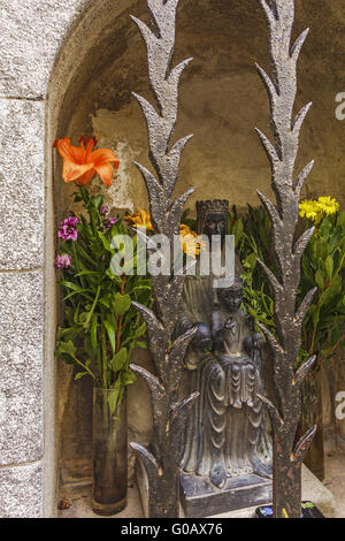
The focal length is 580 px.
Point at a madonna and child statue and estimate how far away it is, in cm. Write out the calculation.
Position in the image: (222, 389)
Edge pixels: (213, 200), (229, 509)
Size in the image = √((229 - 213)² + (509 - 200)²) = 309 px
Physical size ≈ 64.3 cm
Depth = focal length · physical size / size in the image = 580 · 64.3 / 309 = 120.7 cm
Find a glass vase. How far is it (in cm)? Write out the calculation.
Position in the image: (109, 451)
Edge pixels: (109, 389), (109, 515)
Size in the image = 515 - 389 = 126 px
Physical size ≈ 25.6 cm
Depth = focal length · physical size / size in the image = 580 · 25.6 / 126 = 117.8 cm
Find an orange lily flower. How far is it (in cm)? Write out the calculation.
Position in the image: (85, 161)
Edge pixels: (53, 145), (113, 172)
Size in the image = √((113 - 53)² + (172 - 145)²) = 66 px
Physical size ≈ 12.0 cm
Depth = focal length · physical size / size in the image = 580 · 12.0 / 66 = 105.5 cm
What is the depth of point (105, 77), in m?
1.36
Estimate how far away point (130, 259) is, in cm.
111.7
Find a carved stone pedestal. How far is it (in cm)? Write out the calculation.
Position in the image: (223, 497)
Edge pixels: (181, 497), (271, 489)
Size in the image = √((271 - 181)² + (497 - 489)²) = 90 px
Physical size ≈ 17.9 cm
Depth = focal length · physical size / size in the image = 580 · 17.9 / 90 = 115.4 cm
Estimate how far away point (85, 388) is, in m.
1.32
